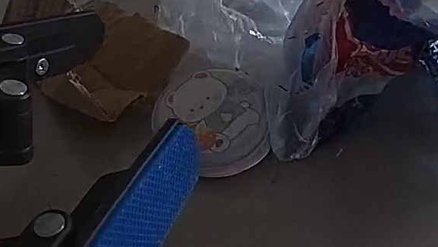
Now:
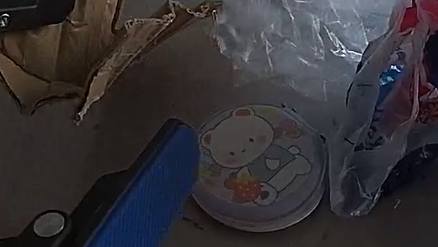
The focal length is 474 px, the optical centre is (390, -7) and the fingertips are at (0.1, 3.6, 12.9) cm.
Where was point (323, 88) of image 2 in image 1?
[264, 49]
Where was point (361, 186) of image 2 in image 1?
[298, 130]
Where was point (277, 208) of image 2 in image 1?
[229, 154]
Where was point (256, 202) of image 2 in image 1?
[211, 150]
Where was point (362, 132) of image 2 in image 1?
[293, 79]
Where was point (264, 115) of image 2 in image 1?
[220, 76]
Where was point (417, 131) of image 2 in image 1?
[349, 83]
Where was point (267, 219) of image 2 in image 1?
[220, 165]
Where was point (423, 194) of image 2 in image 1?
[363, 143]
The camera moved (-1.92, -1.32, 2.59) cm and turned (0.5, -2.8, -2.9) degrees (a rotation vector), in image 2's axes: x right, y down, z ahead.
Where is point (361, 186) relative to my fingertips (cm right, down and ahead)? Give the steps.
In image 1: (298, 130)
Lens distortion: too large to triangulate
Depth ~ 16.6 cm
Right of the camera ~ -1.1 cm
Down from the camera ~ 7.2 cm
Offset = (right, down, depth) - fingertips = (-1.1, 7.2, 16.6) - (0.1, 3.6, 12.9) = (-1.2, 3.6, 3.7) cm
Between the fingers? no
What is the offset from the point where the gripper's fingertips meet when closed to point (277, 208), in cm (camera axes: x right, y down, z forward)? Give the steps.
In image 1: (229, 154)
Lens distortion: too large to triangulate
Depth ~ 15.7 cm
Right of the camera ~ -4.1 cm
Down from the camera ~ 7.8 cm
Offset = (right, down, depth) - fingertips = (-4.1, 7.8, 15.7) - (0.1, 3.6, 12.9) = (-4.2, 4.2, 2.8) cm
Between the fingers? no
